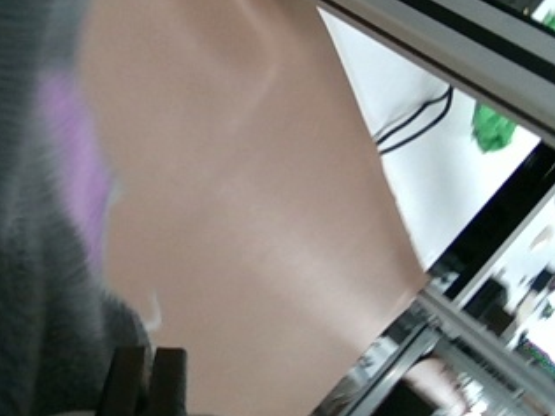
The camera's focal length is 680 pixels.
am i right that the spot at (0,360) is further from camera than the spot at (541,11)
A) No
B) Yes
A)

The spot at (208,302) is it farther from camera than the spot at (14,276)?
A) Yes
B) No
A)

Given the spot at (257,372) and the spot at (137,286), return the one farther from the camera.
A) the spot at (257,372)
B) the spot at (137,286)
A)

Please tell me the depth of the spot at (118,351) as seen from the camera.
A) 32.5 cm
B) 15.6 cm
B)

